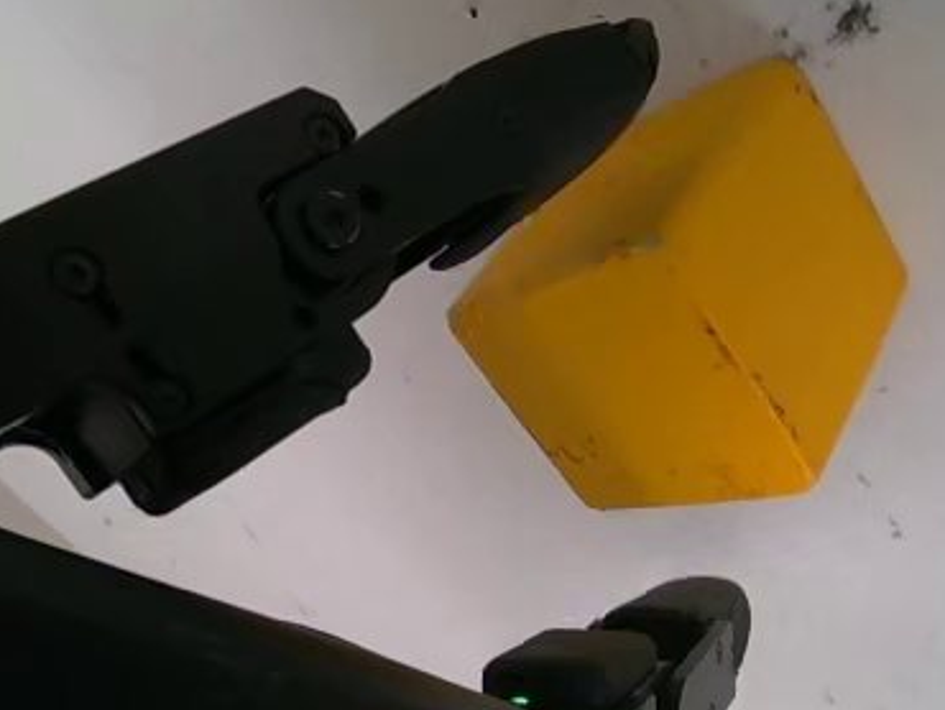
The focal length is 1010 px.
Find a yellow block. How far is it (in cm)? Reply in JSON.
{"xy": [683, 325], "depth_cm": 13.7}
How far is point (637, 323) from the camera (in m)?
0.141
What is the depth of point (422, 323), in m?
0.258
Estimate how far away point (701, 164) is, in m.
0.141
